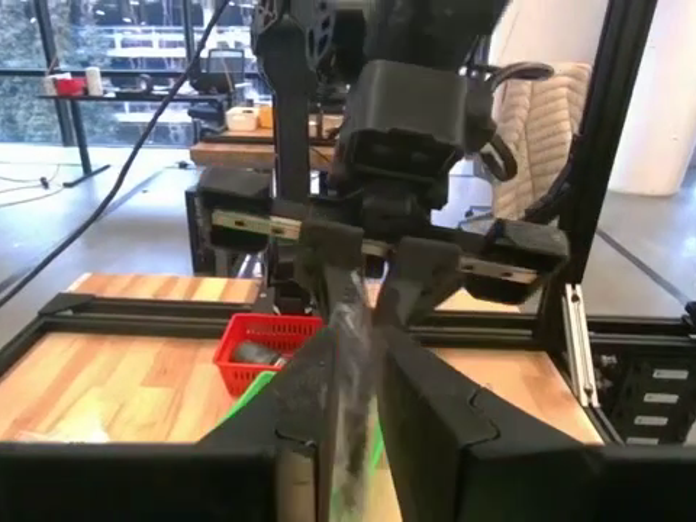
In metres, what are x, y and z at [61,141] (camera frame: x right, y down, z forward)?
(-2.847, -1.189, 4.474)

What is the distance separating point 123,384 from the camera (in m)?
0.568

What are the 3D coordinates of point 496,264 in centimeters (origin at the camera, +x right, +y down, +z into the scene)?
(7.5, 0.2, 24.5)

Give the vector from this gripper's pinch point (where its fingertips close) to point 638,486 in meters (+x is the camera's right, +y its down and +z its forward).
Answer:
(0.019, -0.003, -0.073)

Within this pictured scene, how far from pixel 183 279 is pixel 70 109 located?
14.130ft

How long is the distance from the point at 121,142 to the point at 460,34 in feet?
16.237

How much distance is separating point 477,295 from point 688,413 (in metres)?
0.625

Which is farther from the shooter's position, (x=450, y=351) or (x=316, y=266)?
(x=450, y=351)

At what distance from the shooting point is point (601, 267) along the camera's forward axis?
285.1 cm

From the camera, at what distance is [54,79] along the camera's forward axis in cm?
365.5

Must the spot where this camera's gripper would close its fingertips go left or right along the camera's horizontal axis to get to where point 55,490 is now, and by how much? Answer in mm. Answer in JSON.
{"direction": "left", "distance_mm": 25}

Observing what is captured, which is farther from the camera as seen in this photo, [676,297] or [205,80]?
[205,80]

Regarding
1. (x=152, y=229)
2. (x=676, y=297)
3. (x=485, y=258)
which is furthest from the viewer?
(x=152, y=229)

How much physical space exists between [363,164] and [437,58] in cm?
6.7

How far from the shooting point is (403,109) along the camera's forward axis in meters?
0.201

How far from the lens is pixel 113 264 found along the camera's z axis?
9.022ft

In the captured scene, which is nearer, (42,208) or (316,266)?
(316,266)

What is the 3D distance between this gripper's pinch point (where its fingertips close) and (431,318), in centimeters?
61.2

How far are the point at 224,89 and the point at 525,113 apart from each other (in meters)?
2.339

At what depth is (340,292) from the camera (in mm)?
212

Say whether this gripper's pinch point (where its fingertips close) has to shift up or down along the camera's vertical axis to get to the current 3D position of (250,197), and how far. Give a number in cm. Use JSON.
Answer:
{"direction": "up", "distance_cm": 5.0}

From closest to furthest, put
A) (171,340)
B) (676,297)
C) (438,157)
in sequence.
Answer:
(438,157)
(171,340)
(676,297)

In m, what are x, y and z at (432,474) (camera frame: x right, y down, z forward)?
(0.012, 0.032, 0.070)

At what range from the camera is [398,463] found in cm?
8.5

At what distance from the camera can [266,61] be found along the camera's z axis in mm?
520

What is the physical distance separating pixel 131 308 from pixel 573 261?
0.637m

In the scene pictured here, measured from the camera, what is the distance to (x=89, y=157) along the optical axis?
4.298m
